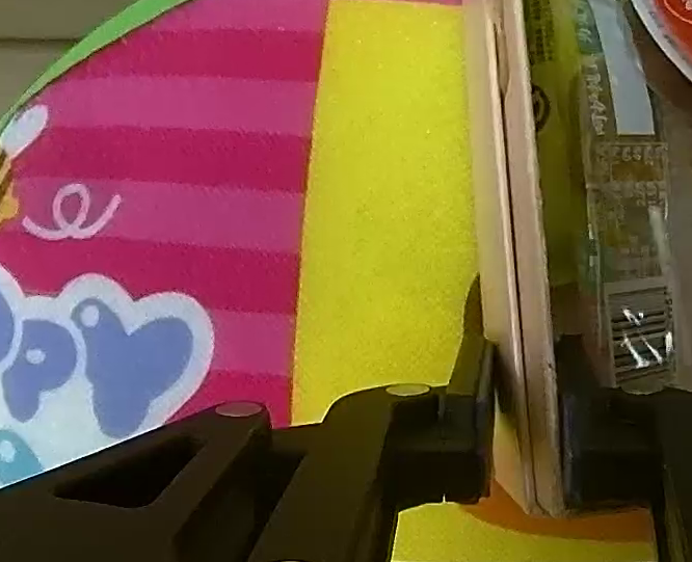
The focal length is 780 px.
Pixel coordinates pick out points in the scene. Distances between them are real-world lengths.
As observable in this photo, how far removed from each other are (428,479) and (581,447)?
0.021 meters

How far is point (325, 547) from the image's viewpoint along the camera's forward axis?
7.1cm

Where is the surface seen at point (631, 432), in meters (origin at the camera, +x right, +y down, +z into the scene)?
(0.037, 0.021, 0.097)

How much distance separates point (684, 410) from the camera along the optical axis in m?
0.093

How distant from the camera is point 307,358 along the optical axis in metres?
0.195

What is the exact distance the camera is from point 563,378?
11.7 cm

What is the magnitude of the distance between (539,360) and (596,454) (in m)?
0.026

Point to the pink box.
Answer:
(505, 148)

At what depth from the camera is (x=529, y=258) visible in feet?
0.412

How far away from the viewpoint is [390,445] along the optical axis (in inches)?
3.72

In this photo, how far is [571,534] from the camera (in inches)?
6.67

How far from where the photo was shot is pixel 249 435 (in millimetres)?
92

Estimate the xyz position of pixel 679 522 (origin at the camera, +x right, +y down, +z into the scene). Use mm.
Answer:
(32, 25, 70)

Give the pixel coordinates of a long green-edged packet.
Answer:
[599, 148]

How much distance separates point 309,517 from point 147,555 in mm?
17
